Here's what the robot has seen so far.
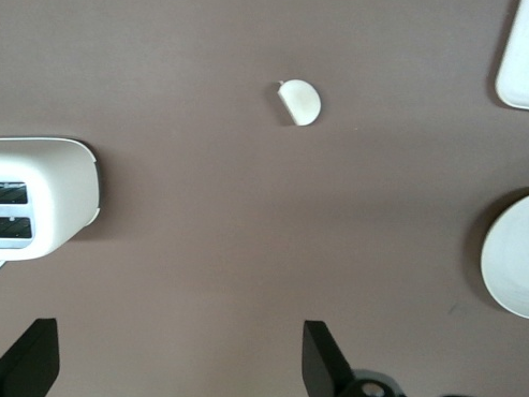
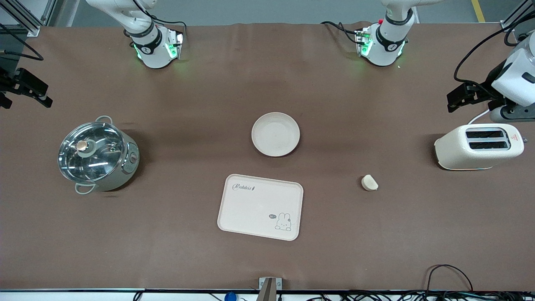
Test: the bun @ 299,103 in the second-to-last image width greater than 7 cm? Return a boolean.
false
